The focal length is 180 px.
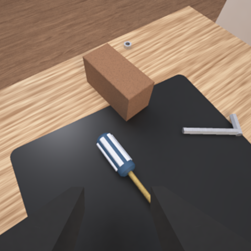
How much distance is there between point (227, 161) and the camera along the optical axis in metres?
0.237

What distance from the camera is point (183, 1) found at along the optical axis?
175.3cm

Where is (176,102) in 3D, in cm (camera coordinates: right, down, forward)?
(7.6, -3.5, 27.6)

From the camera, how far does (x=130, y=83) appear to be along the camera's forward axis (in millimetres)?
221

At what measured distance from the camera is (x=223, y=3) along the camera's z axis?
1.767m

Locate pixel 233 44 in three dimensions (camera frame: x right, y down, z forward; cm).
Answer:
(20.0, -15.2, 34.7)

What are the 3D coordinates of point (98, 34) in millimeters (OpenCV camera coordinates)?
(-222, -745, 1463)

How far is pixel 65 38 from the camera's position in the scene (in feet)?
4.653

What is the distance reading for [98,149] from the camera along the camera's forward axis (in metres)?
0.233

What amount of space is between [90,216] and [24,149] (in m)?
0.119

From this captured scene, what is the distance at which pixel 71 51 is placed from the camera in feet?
4.436

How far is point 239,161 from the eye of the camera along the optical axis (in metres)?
0.238

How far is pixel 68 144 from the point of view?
23.3cm

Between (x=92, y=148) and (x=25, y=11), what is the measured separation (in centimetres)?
189.4

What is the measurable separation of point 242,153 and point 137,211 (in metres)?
0.156
